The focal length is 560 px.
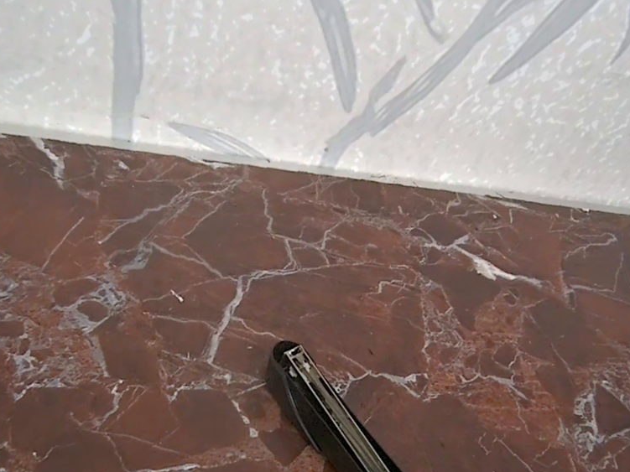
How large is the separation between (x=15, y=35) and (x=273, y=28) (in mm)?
211

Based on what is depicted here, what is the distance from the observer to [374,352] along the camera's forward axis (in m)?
0.41

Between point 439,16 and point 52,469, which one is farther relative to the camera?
point 439,16

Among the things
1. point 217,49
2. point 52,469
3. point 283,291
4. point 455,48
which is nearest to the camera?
point 52,469

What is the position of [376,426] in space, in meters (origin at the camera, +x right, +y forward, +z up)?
(0.039, 0.370, -0.120)

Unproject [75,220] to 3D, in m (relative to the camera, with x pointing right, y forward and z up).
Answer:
(-0.183, 0.418, 0.009)

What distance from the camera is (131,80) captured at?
50.4 centimetres

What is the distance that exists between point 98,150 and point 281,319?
217 mm

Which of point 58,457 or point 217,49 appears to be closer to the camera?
point 58,457

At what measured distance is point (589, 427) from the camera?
427 mm

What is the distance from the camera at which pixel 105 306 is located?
372 mm

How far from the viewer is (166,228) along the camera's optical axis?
1.448ft

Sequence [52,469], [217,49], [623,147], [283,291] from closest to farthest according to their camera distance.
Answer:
[52,469]
[283,291]
[217,49]
[623,147]

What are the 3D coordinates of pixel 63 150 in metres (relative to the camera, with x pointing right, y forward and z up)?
(-0.213, 0.469, 0.065)

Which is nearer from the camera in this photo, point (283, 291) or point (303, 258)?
point (283, 291)

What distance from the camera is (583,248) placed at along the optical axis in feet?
1.95

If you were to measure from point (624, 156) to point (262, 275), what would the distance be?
45.4 cm

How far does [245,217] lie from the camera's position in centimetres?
47.7

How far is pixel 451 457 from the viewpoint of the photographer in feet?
1.22

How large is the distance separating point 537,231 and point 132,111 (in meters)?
0.40

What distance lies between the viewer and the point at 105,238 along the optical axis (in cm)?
41.5

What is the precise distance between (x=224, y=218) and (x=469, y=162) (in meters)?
0.29

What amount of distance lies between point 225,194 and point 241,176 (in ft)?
0.10
